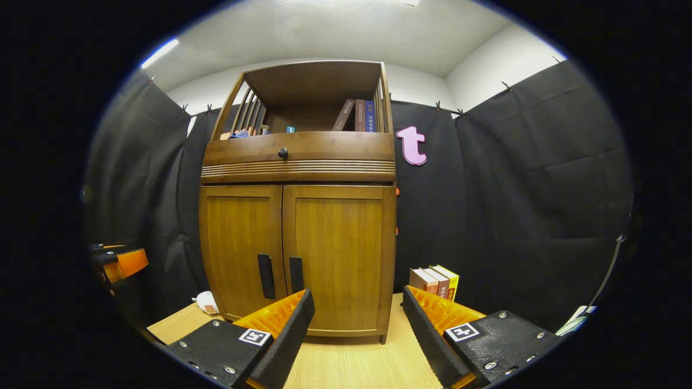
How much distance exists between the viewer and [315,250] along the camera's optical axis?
17.20 inches

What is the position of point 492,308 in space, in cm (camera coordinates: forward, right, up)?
(65.2, 89.9, -78.8)

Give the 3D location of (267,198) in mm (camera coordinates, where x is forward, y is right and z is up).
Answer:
(449, -202, -10)

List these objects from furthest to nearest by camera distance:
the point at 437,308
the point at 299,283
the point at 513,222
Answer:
the point at 513,222, the point at 299,283, the point at 437,308

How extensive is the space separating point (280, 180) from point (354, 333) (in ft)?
1.780

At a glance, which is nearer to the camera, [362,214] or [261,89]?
[362,214]

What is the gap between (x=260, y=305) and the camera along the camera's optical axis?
1.367ft

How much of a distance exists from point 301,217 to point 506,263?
1119mm

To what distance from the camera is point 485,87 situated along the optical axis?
1215mm

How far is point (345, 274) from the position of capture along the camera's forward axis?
432 millimetres

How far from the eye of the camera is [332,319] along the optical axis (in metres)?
0.414

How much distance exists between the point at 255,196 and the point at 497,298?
1353mm

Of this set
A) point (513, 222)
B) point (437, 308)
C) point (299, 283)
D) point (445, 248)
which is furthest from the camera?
point (445, 248)

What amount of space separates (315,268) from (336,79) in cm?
86.2

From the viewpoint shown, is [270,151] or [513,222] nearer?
[270,151]

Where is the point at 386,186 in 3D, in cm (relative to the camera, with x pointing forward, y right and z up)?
(45.8, 10.2, 2.4)

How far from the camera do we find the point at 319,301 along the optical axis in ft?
1.379

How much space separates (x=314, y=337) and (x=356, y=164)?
0.733m

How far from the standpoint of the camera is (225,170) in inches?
17.68

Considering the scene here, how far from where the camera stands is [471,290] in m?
0.894

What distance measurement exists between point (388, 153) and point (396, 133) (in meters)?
0.775

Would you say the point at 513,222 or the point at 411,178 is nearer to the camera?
the point at 513,222

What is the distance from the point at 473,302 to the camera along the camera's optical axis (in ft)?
2.743
